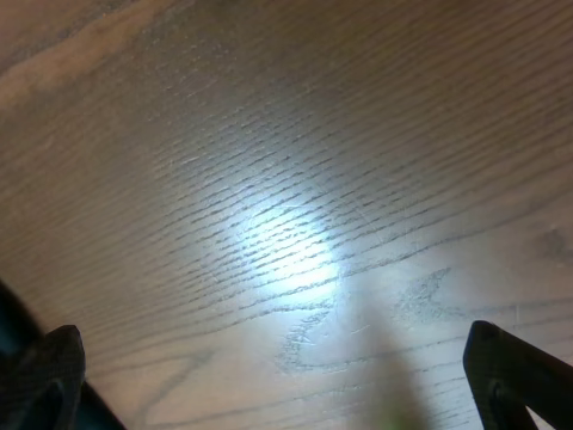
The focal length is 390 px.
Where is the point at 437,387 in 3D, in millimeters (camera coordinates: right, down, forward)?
(102, 117, 265)

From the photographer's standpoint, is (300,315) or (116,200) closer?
(116,200)

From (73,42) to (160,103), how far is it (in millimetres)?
48

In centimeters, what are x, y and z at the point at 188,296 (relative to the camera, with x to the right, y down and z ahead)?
(-6.1, 5.1, 23.9)

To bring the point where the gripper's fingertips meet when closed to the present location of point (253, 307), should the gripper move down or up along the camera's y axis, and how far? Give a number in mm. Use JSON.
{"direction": "down", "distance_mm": 23}

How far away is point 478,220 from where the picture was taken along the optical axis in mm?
209

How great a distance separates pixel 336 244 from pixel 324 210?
0.86 inches

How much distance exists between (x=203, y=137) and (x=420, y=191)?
0.377 ft

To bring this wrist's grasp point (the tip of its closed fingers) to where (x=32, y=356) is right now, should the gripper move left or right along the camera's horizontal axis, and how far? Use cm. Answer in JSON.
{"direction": "left", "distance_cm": 4.8}

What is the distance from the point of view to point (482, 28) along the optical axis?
16.8 centimetres

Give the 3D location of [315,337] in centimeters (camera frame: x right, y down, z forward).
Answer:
(1.9, 7.8, 24.9)

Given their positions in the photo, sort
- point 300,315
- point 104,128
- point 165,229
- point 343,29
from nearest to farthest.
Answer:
point 343,29 < point 104,128 < point 165,229 < point 300,315

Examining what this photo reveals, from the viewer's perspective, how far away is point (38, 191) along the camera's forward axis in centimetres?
21.2

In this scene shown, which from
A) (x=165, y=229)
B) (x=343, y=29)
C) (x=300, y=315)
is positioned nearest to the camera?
(x=343, y=29)

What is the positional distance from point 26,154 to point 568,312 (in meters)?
0.321

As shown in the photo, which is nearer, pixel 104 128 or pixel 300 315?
pixel 104 128

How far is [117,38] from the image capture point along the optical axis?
0.575 feet

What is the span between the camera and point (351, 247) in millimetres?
219

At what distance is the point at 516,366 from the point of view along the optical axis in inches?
2.98

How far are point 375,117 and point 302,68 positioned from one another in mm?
42

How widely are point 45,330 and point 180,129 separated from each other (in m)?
0.177

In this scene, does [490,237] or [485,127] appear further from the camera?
[490,237]

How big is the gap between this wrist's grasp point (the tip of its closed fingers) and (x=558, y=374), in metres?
0.058

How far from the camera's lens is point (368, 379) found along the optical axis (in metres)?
0.264

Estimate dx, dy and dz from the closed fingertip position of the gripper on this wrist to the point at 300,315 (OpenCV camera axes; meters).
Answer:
(0.012, 0.028, 0.147)

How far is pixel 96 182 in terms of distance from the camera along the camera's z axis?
208 mm

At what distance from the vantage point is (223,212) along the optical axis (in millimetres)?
212
